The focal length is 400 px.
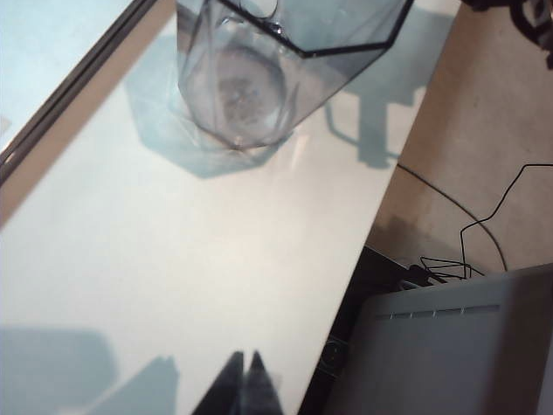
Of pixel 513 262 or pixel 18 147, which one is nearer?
pixel 18 147

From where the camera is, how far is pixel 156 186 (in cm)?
19.8

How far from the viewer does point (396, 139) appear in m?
0.247

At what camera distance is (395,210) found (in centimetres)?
105.1

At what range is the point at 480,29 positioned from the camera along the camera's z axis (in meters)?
1.279

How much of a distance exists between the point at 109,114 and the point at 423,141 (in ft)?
3.464

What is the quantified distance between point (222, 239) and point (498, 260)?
3.746 ft

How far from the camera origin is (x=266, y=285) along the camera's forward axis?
20.4cm

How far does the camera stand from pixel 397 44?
263mm

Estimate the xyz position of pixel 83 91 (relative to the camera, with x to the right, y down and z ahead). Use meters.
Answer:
(-0.094, -0.057, 0.197)

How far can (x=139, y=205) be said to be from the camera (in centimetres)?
19.4

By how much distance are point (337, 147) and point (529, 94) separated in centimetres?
136.1

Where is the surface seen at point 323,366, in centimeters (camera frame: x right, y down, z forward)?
(9.3, 31.4, 78.4)

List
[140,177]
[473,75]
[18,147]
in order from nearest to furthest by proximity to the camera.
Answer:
[18,147]
[140,177]
[473,75]

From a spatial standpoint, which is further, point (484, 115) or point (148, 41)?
point (484, 115)

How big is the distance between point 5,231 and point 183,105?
0.330 feet

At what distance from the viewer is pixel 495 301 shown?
0.493m

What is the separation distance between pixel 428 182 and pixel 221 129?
1004 mm

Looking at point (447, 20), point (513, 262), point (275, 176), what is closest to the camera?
point (275, 176)

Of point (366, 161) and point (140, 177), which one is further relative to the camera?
point (366, 161)

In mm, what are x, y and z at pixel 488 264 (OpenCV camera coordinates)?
(599, 160, 1112)

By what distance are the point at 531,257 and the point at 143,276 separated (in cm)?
127.9

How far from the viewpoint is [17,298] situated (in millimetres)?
171
